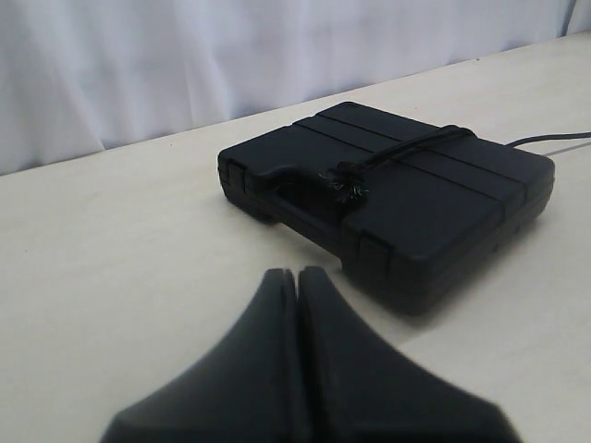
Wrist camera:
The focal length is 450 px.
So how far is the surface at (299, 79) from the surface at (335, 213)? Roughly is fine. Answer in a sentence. The segment joining the surface at (299, 79) and the surface at (335, 213) has a length of 40 centimeters.
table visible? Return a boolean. True
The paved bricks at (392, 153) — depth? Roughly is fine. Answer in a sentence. I can't tell, because I don't see any paved bricks.
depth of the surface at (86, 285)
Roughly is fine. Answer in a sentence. Looking through the camera, the surface at (86, 285) is about 41 centimeters away.
